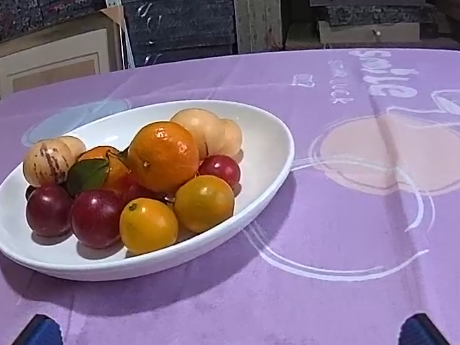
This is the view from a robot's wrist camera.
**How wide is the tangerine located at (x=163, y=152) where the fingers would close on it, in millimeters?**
About 47mm.

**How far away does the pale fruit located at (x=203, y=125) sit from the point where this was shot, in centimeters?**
About 29.1cm.

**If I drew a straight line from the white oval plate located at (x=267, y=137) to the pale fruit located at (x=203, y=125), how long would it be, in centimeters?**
About 7.9cm.

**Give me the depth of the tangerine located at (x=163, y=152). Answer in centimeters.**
About 26.0cm.

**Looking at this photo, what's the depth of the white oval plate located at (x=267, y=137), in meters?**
About 0.351m.

